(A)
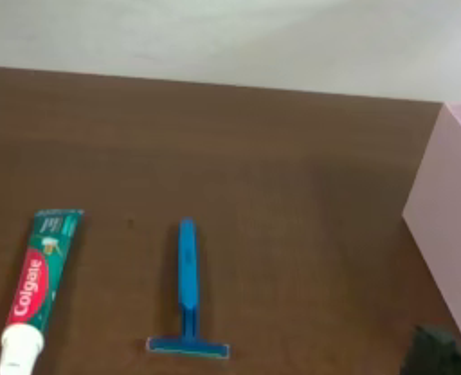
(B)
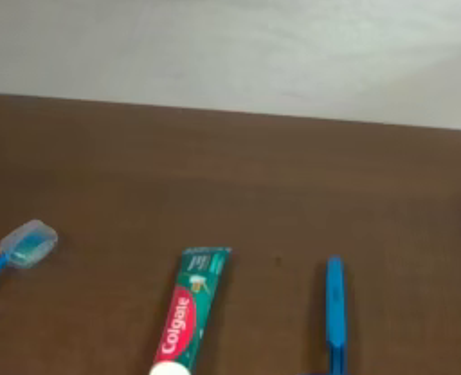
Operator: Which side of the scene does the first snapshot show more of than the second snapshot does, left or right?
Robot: right
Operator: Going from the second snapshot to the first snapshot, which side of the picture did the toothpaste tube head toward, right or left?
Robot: left
